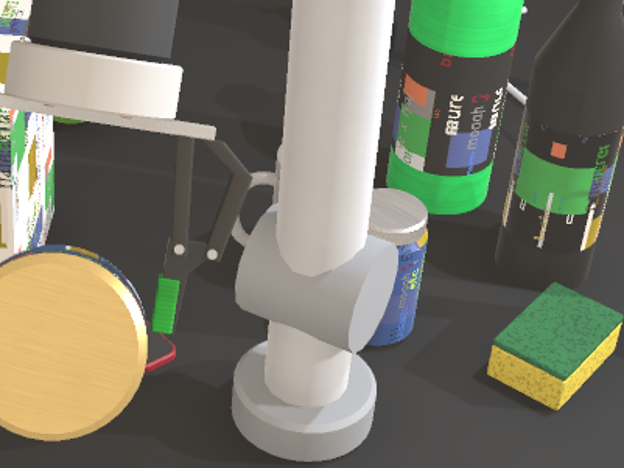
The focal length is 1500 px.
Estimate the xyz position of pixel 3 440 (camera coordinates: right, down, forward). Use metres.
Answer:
(-0.213, 0.144, 1.030)

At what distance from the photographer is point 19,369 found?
2.154 ft

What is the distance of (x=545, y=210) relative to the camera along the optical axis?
1174 mm

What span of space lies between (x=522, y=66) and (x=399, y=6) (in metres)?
0.158

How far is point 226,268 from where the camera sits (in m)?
1.207

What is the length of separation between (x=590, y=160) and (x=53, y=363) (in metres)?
0.594

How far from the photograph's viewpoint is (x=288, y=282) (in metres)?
0.970

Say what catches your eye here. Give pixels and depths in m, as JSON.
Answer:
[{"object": "bottle", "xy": [571, 126], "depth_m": 1.126}, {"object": "can", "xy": [53, 342], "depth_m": 0.657}]

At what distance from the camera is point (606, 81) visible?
3.632ft

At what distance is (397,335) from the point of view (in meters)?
1.139

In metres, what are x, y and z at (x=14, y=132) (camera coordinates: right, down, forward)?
(-0.205, -0.070, 1.022)

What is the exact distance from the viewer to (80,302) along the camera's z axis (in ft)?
2.151

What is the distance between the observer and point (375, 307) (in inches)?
39.47
